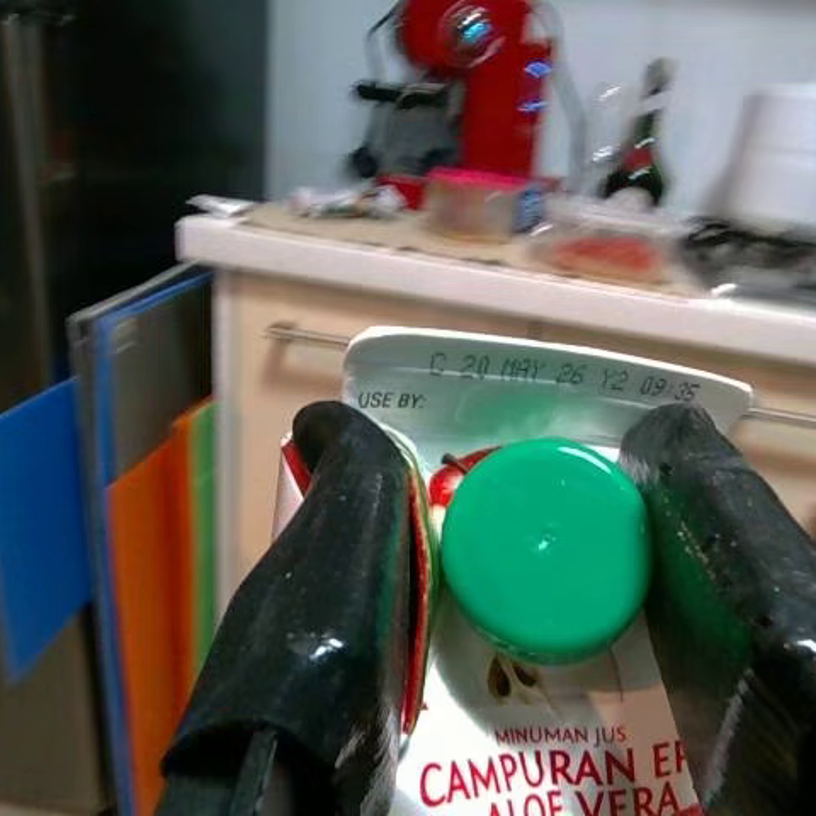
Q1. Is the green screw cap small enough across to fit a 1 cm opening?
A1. no

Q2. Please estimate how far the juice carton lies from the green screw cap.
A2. about 0.4 cm

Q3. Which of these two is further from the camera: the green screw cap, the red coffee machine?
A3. the red coffee machine

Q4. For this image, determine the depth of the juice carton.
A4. about 8.5 cm

